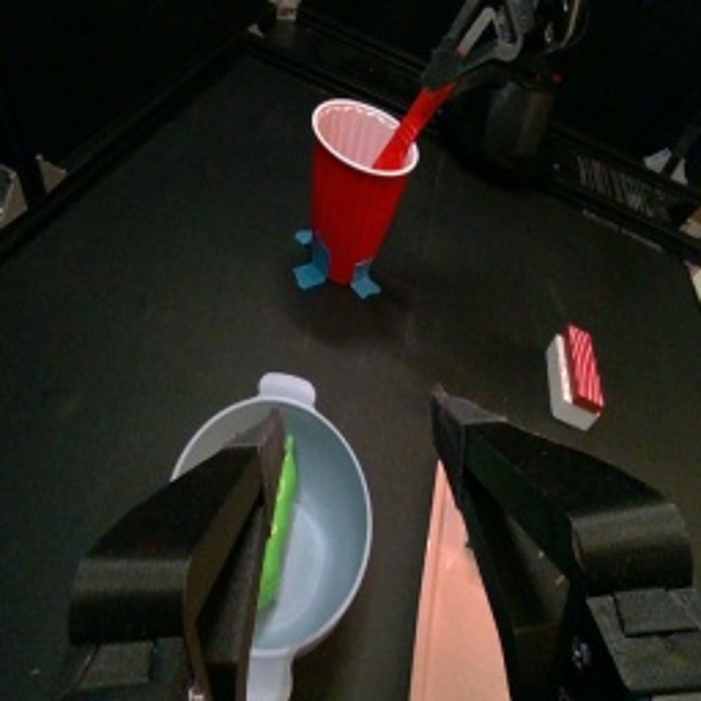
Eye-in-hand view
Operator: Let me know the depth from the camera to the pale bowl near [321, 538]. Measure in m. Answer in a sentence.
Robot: From where the picture was taken, the pale bowl near [321, 538] is about 0.308 meters away.
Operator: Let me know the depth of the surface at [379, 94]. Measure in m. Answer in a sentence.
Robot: From where the picture was taken, the surface at [379, 94] is about 0.701 meters away.
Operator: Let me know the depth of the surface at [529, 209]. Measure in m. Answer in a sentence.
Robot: From where the picture was taken, the surface at [529, 209] is about 0.643 meters away.
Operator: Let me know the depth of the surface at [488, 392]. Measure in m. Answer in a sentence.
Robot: From where the picture was taken, the surface at [488, 392] is about 0.432 meters away.
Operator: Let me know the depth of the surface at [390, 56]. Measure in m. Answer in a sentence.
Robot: From where the picture was taken, the surface at [390, 56] is about 0.810 meters away.
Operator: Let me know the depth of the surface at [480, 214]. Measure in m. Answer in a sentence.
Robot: From where the picture was taken, the surface at [480, 214] is about 0.604 meters away.
